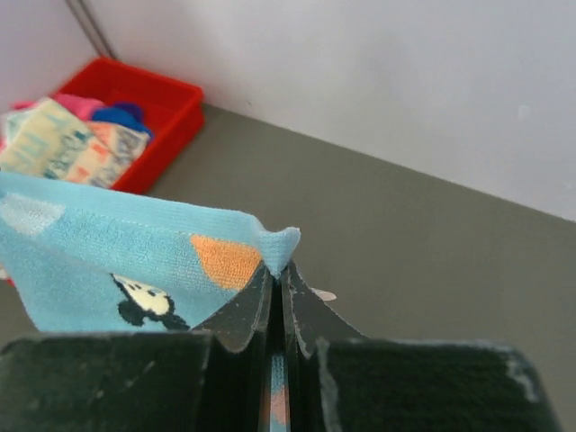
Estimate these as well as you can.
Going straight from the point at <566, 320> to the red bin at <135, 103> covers 84.1 cm.
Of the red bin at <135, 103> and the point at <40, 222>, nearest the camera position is the point at <40, 222>.
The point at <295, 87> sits 59.0 cm from the camera.
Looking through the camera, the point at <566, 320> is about 45.9 cm away.
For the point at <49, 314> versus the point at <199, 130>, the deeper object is the point at <199, 130>.
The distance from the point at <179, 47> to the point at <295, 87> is 24.2 cm.
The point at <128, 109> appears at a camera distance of 72.4 cm.
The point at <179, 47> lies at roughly 64.7 cm from the camera.
